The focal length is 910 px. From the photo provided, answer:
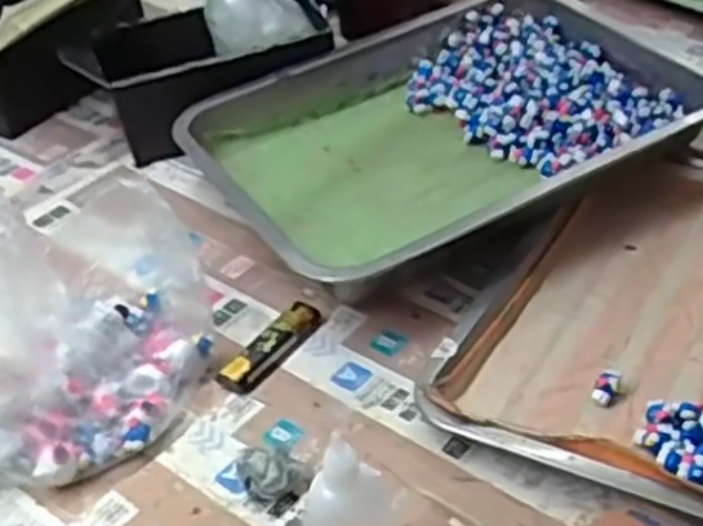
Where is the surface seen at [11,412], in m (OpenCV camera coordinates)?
(-0.185, 0.083, 0.503)

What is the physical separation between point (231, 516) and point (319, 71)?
1.246ft

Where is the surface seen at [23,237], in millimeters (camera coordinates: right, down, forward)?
(-188, -13, 540)

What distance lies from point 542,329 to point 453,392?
0.245ft

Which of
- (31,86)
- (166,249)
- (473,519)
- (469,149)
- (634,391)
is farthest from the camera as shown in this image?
(31,86)

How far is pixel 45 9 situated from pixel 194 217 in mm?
190

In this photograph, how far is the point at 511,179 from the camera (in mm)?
643

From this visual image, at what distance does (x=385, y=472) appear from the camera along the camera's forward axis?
482mm

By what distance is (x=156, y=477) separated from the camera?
0.497 metres

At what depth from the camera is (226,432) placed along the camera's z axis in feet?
1.698

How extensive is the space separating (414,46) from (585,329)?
12.01 inches

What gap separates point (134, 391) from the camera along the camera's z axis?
20.88 inches

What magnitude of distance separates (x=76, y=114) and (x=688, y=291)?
1.740 ft

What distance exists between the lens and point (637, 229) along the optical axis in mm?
621

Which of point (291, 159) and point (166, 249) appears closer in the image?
point (166, 249)

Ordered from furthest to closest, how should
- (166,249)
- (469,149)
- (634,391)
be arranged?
(469,149)
(166,249)
(634,391)

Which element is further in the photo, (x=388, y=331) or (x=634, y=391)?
(x=388, y=331)

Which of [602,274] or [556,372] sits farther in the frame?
[602,274]

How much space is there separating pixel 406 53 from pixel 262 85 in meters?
0.122

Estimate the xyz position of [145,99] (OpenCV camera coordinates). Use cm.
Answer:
(-15.1, -11.9, 69.9)

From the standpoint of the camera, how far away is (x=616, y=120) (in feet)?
2.098

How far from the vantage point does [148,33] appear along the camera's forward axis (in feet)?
2.514

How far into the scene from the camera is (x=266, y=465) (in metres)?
0.479
